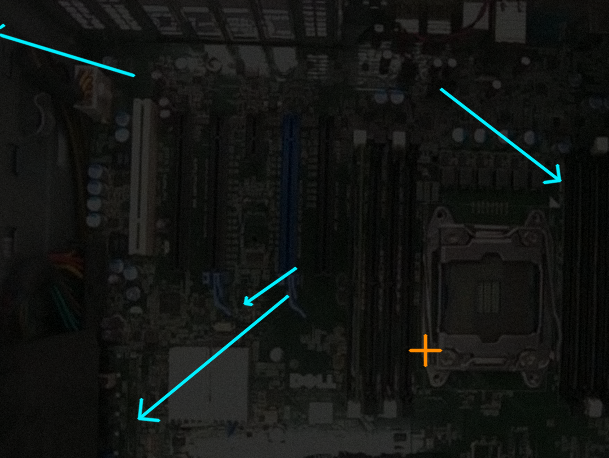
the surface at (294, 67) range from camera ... 32.8 cm
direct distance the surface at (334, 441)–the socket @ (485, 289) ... 12.5 cm
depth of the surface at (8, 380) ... 21.7 cm
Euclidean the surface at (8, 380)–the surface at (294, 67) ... 21.9 cm
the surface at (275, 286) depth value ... 31.8 cm
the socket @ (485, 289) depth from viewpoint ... 30.9 cm
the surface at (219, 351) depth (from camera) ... 31.0 cm
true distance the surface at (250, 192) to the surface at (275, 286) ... 5.7 cm
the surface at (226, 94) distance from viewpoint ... 32.8 cm
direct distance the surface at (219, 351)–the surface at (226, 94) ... 14.8 cm
